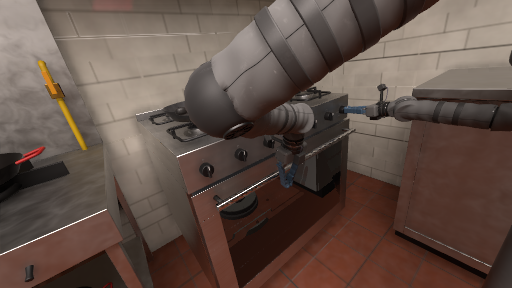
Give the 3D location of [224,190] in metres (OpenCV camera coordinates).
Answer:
(-0.104, 0.154, 0.642)

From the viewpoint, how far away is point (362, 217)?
4.444 ft

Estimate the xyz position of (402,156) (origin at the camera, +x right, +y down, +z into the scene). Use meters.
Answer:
(1.135, 0.097, 1.503)

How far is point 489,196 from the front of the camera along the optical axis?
2.512ft

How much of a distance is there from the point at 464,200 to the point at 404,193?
0.214 m

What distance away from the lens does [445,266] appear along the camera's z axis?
995 millimetres

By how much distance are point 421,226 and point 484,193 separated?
12.89 inches

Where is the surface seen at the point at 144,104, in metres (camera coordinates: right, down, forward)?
(-0.632, -0.224, 1.099)

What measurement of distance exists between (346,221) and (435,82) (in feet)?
3.136

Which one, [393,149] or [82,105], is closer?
[82,105]

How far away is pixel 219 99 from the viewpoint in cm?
20.7

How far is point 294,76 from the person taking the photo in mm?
187

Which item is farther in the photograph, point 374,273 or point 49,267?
point 374,273

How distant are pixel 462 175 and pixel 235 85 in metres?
1.089

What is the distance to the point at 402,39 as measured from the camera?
1.271m

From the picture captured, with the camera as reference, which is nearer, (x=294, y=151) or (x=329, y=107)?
(x=294, y=151)

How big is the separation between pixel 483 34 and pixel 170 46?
66.09 inches

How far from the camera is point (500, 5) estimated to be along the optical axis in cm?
94.2

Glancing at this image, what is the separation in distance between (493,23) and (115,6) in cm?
187.1

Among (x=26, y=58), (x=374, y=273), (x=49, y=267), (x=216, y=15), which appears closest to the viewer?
(x=49, y=267)

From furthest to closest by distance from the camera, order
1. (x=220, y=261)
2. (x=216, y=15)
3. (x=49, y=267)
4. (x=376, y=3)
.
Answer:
(x=216, y=15)
(x=220, y=261)
(x=49, y=267)
(x=376, y=3)

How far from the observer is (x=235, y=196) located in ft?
1.977

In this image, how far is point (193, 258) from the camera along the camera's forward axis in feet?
4.050
